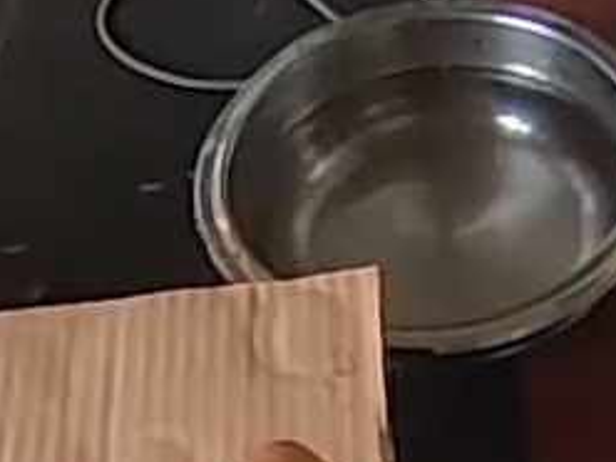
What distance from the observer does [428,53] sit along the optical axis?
0.78 meters

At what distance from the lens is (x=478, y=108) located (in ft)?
2.58

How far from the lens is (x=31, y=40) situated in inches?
33.91

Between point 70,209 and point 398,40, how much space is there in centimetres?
20.6

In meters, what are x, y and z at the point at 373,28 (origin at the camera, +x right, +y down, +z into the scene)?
(0.035, -0.107, 0.768)

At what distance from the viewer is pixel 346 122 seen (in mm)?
776

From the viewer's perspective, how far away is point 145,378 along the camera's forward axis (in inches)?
21.81

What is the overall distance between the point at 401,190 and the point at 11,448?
27.5cm

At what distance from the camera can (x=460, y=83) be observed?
0.80 m

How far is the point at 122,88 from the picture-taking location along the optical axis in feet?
2.82

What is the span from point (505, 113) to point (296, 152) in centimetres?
11.1

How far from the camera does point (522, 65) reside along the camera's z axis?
774mm

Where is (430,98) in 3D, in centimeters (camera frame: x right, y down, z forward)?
(6.8, -7.3, 79.7)

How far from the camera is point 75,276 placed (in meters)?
0.79

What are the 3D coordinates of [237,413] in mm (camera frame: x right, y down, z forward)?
(-25, 66, 539)

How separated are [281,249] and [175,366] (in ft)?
0.56
